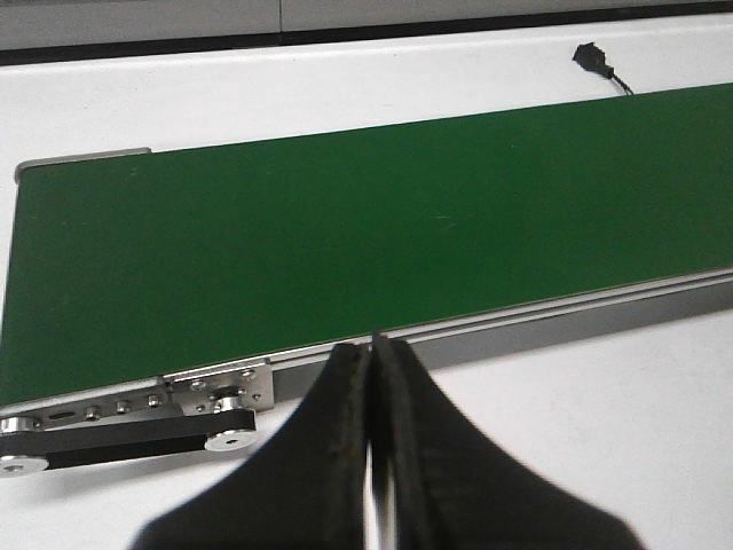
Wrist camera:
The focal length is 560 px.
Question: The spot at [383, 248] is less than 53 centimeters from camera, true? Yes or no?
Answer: Yes.

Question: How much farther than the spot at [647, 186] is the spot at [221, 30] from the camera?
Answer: 14.7 centimeters.

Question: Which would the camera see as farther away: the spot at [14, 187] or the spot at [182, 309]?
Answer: The spot at [14, 187].

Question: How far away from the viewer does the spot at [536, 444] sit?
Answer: 34.3 centimeters.

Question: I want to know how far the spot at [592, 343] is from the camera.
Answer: 38.3 centimeters.

